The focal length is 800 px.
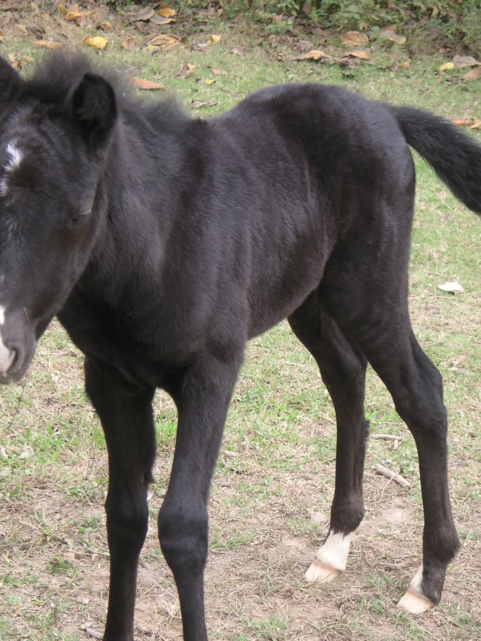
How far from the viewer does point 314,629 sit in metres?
3.27

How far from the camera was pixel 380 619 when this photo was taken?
3.36 m

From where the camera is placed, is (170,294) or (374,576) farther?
(374,576)

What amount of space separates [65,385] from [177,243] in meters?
2.30

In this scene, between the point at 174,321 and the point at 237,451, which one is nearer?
the point at 174,321

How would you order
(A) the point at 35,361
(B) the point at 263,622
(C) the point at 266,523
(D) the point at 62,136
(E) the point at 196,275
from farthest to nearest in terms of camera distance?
(A) the point at 35,361 > (C) the point at 266,523 > (B) the point at 263,622 > (E) the point at 196,275 > (D) the point at 62,136

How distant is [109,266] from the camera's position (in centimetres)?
232

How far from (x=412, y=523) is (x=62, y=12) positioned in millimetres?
8030

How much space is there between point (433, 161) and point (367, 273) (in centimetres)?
65

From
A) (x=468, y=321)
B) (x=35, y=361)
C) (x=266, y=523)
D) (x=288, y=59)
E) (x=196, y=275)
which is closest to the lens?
(x=196, y=275)

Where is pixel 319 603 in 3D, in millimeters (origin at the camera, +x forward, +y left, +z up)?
(3434, -340, -1220)

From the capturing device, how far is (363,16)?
1021cm

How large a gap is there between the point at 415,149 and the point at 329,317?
0.81 metres

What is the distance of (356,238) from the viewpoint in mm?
3177

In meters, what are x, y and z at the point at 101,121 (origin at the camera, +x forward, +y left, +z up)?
(2.08, 0.36, 0.51)

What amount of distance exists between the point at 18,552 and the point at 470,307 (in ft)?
12.0

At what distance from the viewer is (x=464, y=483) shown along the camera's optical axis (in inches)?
163

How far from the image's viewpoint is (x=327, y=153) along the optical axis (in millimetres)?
3111

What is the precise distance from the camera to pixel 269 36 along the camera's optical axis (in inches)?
389

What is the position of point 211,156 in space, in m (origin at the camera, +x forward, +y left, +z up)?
(2.73, 0.10, 0.56)

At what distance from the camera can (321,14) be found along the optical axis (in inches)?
407

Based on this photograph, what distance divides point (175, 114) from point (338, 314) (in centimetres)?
107

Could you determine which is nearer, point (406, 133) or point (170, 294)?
point (170, 294)
